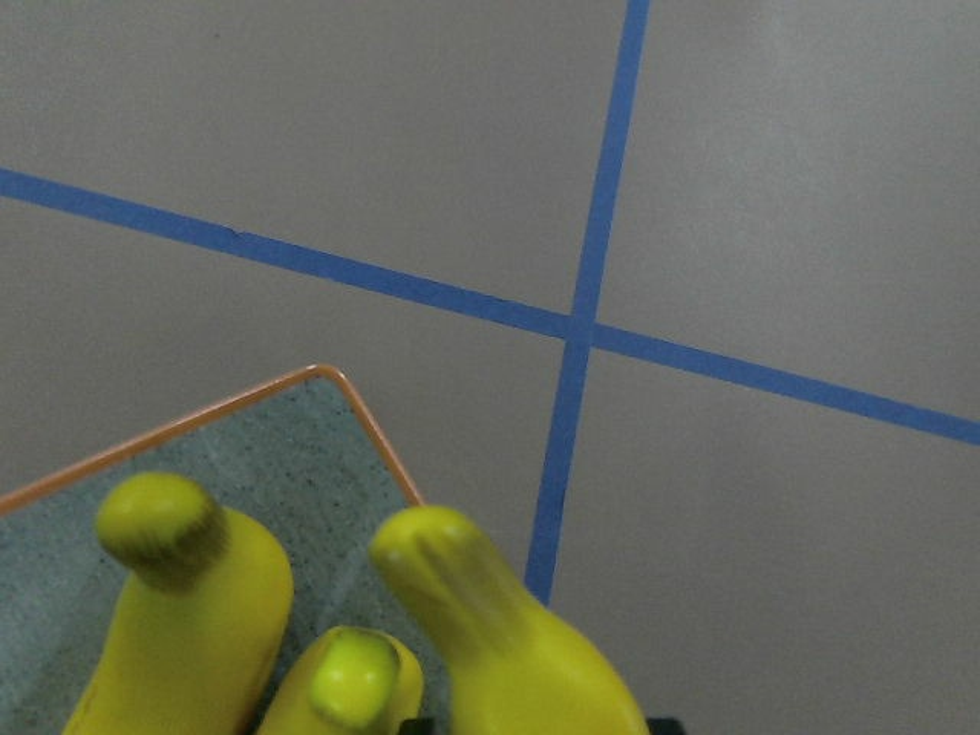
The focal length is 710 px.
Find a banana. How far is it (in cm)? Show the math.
Position in the image: (205, 597)
Edge pixels: (117, 604), (283, 629)
Size in the image = √((283 - 117)² + (629 - 604)²) = 168 px
Physical size ≈ 3.3 cm
Distance = focal length · physical size / size in the image = 710 · 3.3 / 168 = 13.9 cm
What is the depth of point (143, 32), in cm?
27.4
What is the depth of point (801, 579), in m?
0.264
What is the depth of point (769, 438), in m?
0.277
